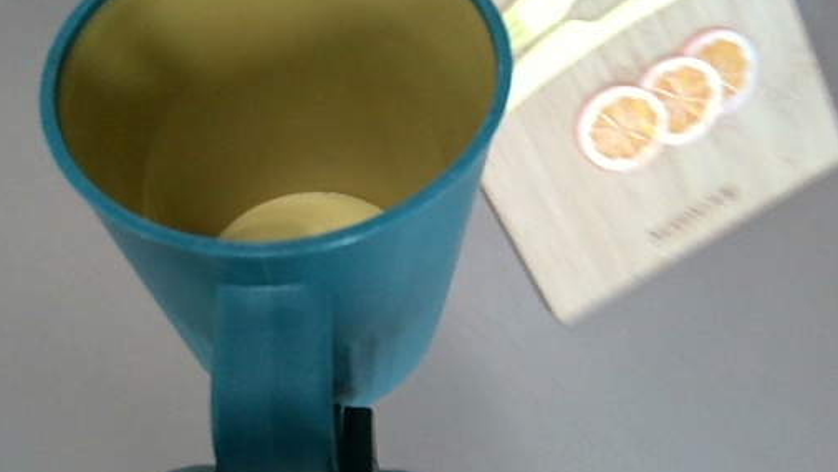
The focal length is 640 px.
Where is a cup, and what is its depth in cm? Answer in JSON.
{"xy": [275, 93], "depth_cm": 16.0}
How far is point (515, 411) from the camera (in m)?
0.508
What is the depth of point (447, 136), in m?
0.144
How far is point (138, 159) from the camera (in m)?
0.146
